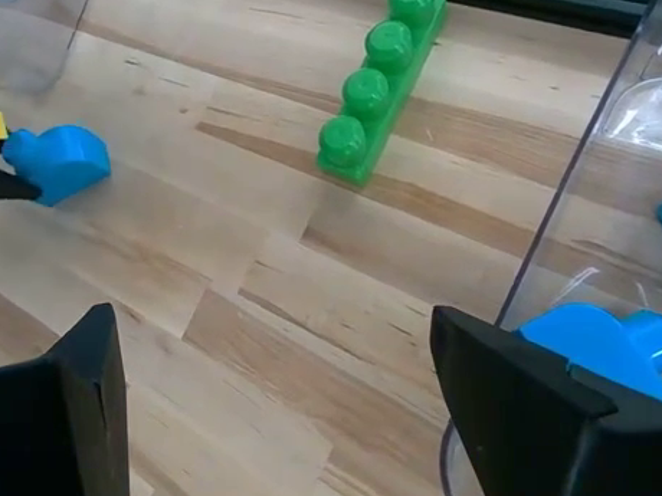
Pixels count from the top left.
Seen from the camera, point (186, 227) lies at a depth of 32 cm.
Along the camera's viewing axis, point (629, 154) is 26 cm out.
Measured from the camera, point (171, 68) is 35 cm away.
Point (331, 194) appears at a camera distance of 30 cm.
